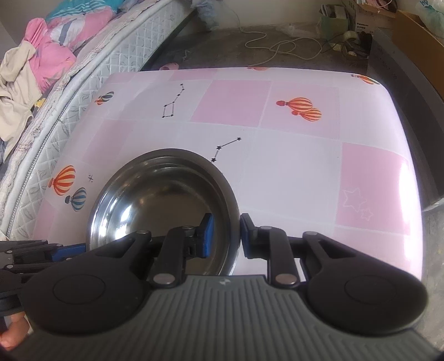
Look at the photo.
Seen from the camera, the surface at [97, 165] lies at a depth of 301mm.
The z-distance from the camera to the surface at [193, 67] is 1193mm.
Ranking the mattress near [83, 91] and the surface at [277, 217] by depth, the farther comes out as the mattress near [83, 91].
